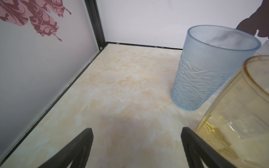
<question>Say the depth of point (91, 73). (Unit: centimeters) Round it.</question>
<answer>30 centimeters</answer>
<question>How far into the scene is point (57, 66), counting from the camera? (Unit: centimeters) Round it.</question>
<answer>29 centimeters</answer>
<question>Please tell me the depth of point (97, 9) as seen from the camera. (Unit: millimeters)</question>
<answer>379 millimeters</answer>
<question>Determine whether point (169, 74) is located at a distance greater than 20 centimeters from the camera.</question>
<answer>yes</answer>
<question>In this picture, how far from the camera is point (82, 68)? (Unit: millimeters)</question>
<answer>381 millimeters</answer>
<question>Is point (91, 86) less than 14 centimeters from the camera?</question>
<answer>no</answer>
